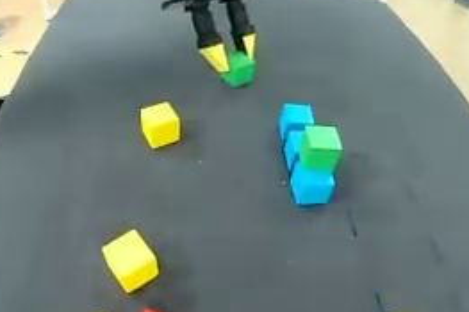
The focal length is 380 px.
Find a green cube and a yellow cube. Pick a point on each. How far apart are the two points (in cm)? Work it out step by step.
Green cube: pixel (320, 150), depth: about 32.2 cm
Yellow cube: pixel (131, 257), depth: about 25.8 cm
Gap across the image: about 16.7 cm
Depth gap = 32.2 - 25.8 = 6.4 cm
Straight-line distance = sqrt(gap across the image^2 + depth gap^2) = sqrt(16.7^2 + 6.4^2) = 17.9 cm
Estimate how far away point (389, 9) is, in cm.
74.2
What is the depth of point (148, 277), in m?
0.272
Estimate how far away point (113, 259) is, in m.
0.255
